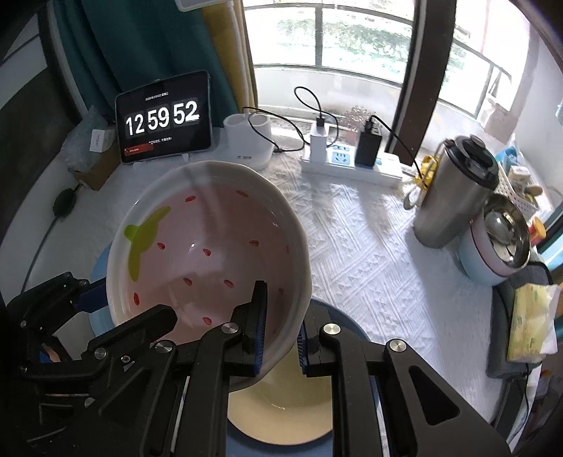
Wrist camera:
1. The spot at pixel x=353, y=228 is how far from the camera?
roughly 31.2 centimeters
2. From where this photo was taken, how far away is the spot at pixel x=190, y=90?
roughly 34.9 centimeters
3. What's the depth to the spot at pixel x=166, y=221?
roughly 13.0 centimeters
4. Work out how far the spot at pixel x=174, y=90 is from the camera's viewpoint.
roughly 34.6 centimeters
5. Assess if the spot at pixel x=181, y=256 is at a larger distance from the camera than the spot at pixel x=134, y=282.
yes
6. Camera-to-spot at pixel x=381, y=59 range?
roughly 117.8 centimeters
7. If I drew a straight line from the spot at pixel x=381, y=59 to the spot at pixel x=134, y=282, how long would it be?
roughly 198.0 centimeters
